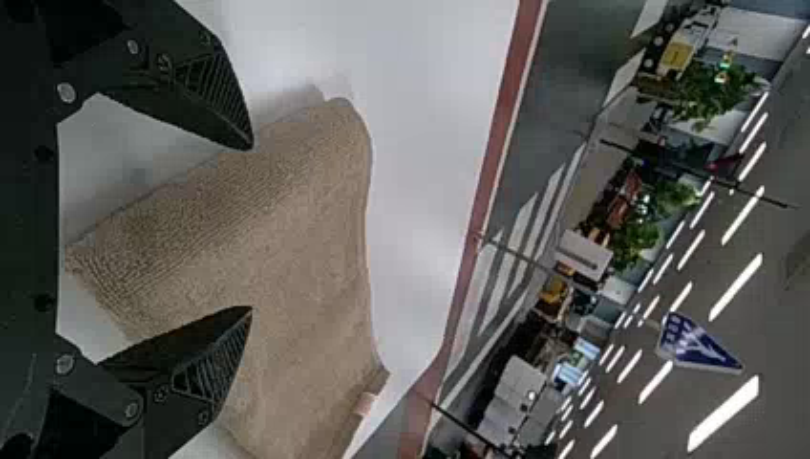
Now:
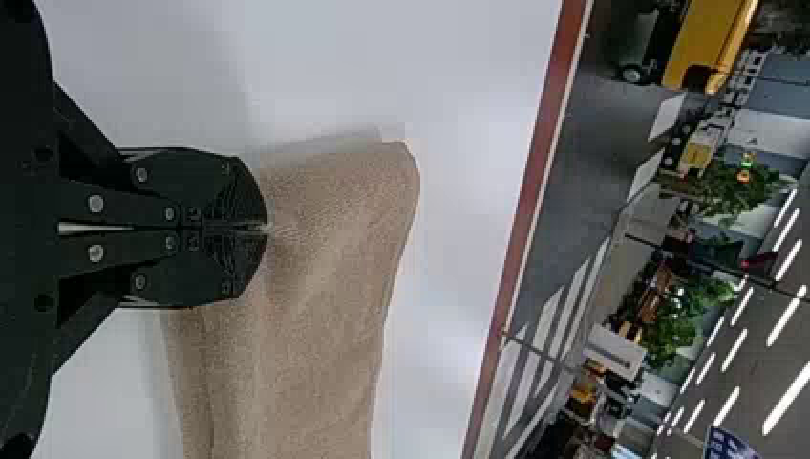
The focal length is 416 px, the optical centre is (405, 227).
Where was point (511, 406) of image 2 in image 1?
[486, 305]
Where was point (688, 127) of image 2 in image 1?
[672, 25]
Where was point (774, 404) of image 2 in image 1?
[721, 295]
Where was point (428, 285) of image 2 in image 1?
[410, 107]
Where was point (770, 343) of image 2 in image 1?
[725, 241]
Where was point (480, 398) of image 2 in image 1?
[457, 300]
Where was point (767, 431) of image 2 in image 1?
[712, 317]
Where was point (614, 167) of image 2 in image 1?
[593, 71]
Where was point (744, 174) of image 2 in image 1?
[721, 76]
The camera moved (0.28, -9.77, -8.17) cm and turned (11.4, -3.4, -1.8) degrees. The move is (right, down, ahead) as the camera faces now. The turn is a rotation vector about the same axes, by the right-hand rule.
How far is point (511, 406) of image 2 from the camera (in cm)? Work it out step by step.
Match in image 1: (486, 305)
Lens distortion: small
Corrected for the turn = (486, 305) rotated by (-11.4, 3.4, 1.8) degrees = (514, 400)
Parallax in y = 400 − 406 = -6 px, too small to triangulate
Estimated depth ≈ 503.5 cm
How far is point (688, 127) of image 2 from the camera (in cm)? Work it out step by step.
Match in image 1: (672, 25)
Lens distortion: small
Corrected for the turn = (672, 25) rotated by (-11.4, 3.4, 1.8) degrees = (692, 122)
Parallax in y = 122 − 127 = -5 px, too small to triangulate
Estimated depth ≈ 796.0 cm
